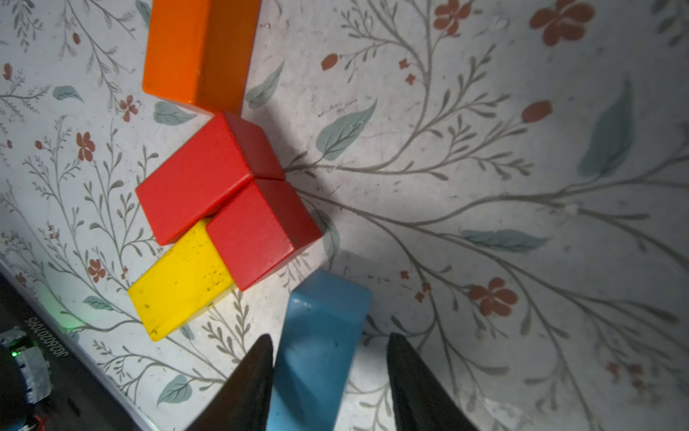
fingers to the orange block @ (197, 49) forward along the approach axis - 0.05 m
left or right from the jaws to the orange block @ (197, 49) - Left
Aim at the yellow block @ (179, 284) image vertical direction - Up
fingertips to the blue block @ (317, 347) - 0.01 m
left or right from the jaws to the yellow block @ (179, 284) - Left
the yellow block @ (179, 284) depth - 0.10 m
